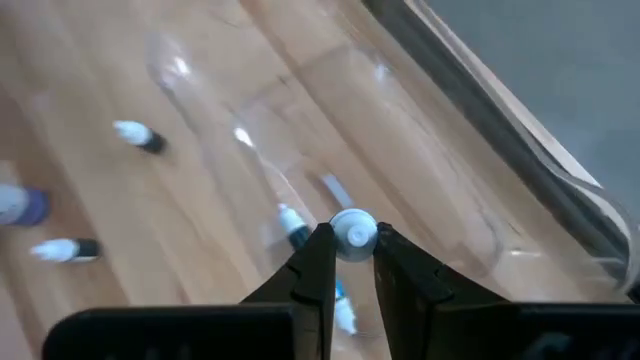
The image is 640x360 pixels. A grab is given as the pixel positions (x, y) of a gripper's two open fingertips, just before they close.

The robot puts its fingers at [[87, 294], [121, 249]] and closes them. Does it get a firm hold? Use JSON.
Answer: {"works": false, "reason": "misses"}

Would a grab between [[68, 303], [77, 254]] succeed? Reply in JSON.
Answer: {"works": false, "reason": "finger_hits_object"}

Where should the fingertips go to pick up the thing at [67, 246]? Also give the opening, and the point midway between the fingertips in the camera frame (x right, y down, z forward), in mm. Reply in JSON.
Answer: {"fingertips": [[76, 274], [84, 227]], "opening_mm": 38, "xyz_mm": [-199, 57, 262]}

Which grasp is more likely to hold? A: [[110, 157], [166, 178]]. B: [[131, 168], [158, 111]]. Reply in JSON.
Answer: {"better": "B", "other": "misses"}

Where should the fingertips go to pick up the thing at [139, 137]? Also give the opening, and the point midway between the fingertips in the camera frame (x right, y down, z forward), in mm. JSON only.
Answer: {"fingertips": [[131, 173], [164, 108]], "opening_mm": 64, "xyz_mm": [-153, -35, 280]}

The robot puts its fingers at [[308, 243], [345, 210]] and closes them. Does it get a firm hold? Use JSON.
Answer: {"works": false, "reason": "finger_hits_object"}

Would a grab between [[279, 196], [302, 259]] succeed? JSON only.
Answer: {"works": true}

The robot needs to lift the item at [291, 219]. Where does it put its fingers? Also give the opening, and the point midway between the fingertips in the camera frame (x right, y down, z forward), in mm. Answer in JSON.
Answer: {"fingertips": [[275, 242], [312, 209]], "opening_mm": 39, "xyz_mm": [-24, 36, 257]}

